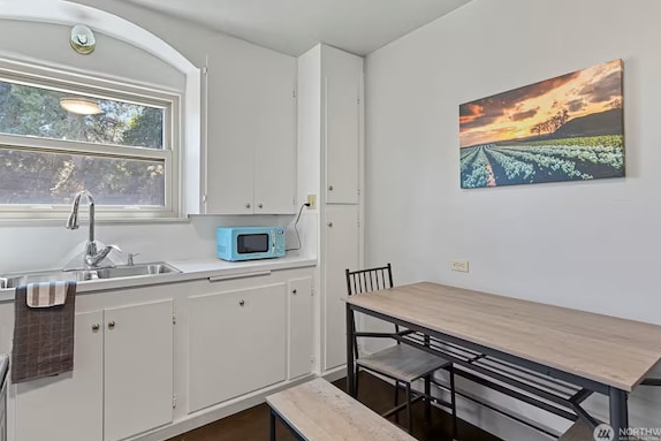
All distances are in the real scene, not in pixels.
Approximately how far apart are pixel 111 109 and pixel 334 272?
6.70 feet

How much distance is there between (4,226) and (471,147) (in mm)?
2855

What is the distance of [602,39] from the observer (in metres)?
1.72

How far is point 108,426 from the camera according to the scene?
6.34 feet

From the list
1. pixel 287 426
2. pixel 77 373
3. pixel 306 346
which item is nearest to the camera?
pixel 287 426

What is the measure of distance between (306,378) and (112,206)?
6.27 ft

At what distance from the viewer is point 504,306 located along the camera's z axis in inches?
73.3

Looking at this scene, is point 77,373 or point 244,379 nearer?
point 77,373

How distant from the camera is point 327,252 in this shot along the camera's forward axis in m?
2.84

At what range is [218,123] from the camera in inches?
104

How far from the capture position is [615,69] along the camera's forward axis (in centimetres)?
167

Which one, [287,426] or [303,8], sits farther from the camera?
[303,8]

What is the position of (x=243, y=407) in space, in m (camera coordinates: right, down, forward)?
(-0.59, 1.27, 2.45)

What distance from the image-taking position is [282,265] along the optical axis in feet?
8.59

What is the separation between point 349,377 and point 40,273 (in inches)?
76.3

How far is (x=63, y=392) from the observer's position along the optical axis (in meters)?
1.80

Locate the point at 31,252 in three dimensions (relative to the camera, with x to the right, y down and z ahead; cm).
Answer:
(-181, 20, 215)

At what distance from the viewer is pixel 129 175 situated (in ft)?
8.54

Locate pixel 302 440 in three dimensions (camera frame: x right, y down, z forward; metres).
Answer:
(-0.11, 0.84, 1.38)

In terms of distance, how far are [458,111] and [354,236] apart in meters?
1.26

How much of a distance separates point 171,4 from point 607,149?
262 cm

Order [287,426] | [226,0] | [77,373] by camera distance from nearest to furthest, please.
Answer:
[287,426], [77,373], [226,0]
